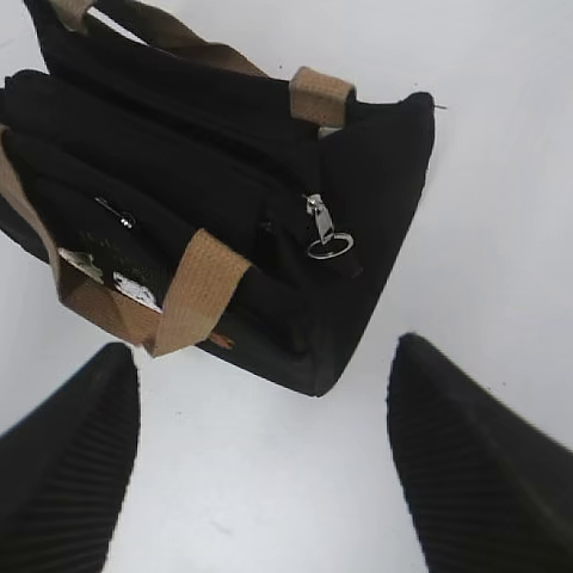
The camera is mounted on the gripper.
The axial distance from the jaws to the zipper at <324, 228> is 14.0 centimetres.
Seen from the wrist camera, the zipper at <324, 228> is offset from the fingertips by 2.9 centimetres right.
